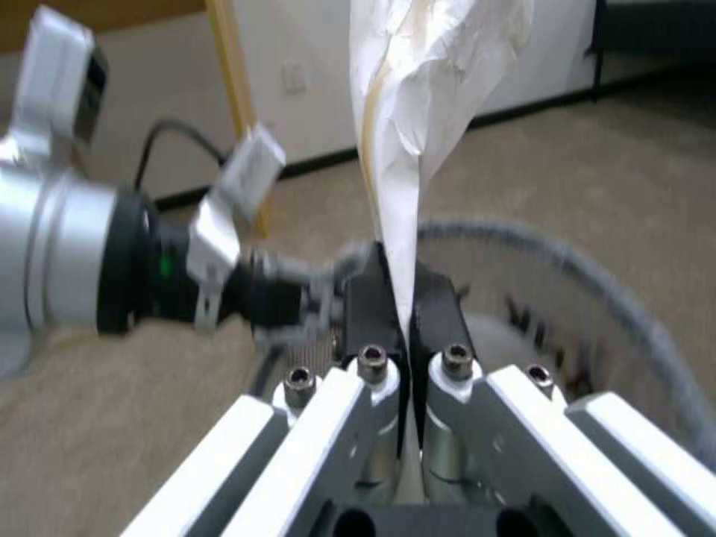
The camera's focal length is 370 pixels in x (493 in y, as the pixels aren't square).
Prompt: Which would the camera see as farther away: pixel (x=622, y=195) or pixel (x=164, y=356)?
Response: Pixel (x=622, y=195).

Prompt: Find the depth of pixel (x=545, y=183). I need it in m.
Response: Approximately 1.28 m.

Prompt: I want to know how far pixel (x=198, y=159) is from the camera. I need it in m.
Response: Approximately 1.65 m.

Prompt: distance camera pixel (x=83, y=471)
I need it in m.
Response: Approximately 0.70 m.

Prompt: Range to pixel (x=679, y=35)? I need it in m.
Response: Approximately 1.36 m.

Prompt: Compute the norm of the vector from pixel (x=83, y=471) to pixel (x=198, y=159). I need it in m.
Response: Approximately 1.18 m.

Prompt: Can you tell how far pixel (x=162, y=182) is from the camera? I need it in m.
Response: Approximately 1.67 m.

Prompt: Please estimate how far pixel (x=164, y=356) lies from pixel (x=622, y=195). I need it in m.
Response: Approximately 1.37 m.

